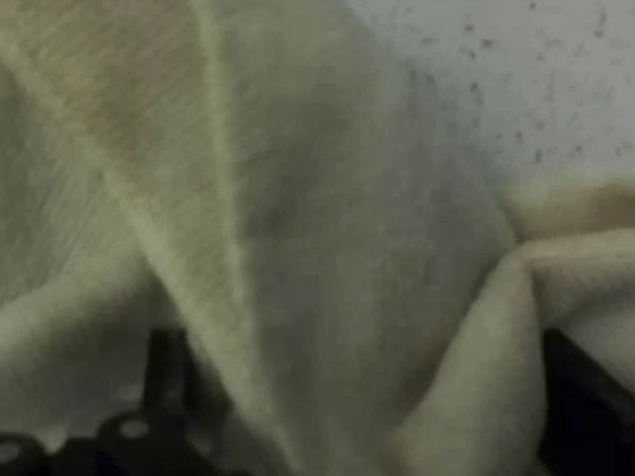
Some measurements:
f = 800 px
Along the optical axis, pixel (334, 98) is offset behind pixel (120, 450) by 0.026 m.
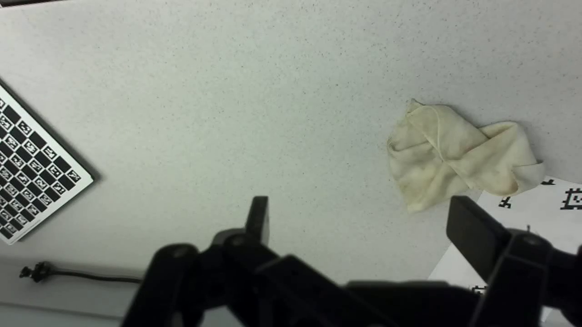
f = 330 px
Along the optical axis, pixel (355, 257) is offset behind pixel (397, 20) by 0.232 m.
